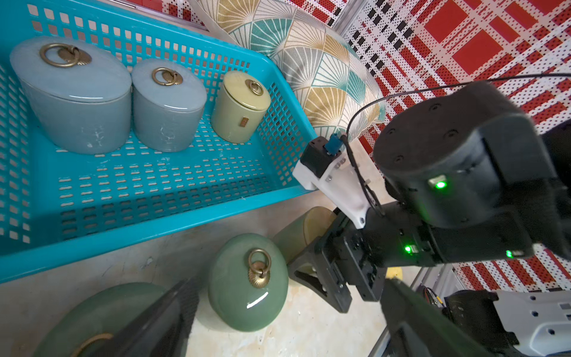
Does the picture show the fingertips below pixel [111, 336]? No.
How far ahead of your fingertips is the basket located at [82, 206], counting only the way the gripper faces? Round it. Roughly 4 inches.
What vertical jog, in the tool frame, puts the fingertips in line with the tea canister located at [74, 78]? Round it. 3 inches up.
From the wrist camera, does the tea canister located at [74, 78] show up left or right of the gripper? Left.
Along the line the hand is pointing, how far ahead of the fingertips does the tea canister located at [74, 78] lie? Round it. Roughly 5 inches.
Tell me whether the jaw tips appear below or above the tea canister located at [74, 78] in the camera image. Below.
